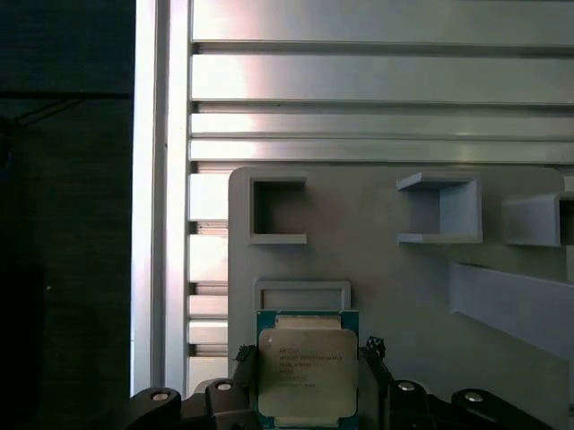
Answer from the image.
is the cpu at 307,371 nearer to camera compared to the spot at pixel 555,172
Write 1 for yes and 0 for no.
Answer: 1
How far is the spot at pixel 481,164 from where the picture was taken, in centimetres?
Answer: 23.5 cm, roughly.
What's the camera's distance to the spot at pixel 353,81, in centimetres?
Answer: The depth is 23.5 cm.
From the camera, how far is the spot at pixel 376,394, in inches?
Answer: It's about 4.7 in away.
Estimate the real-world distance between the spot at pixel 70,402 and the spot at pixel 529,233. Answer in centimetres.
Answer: Around 127.4 cm.
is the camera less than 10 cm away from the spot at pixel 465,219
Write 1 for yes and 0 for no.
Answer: 0
